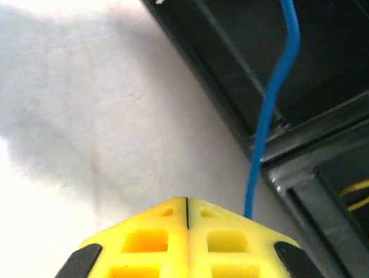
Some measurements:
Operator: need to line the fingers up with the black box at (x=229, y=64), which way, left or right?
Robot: right
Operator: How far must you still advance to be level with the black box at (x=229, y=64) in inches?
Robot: about 2.8 in
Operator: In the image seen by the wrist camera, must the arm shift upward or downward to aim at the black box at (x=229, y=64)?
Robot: up
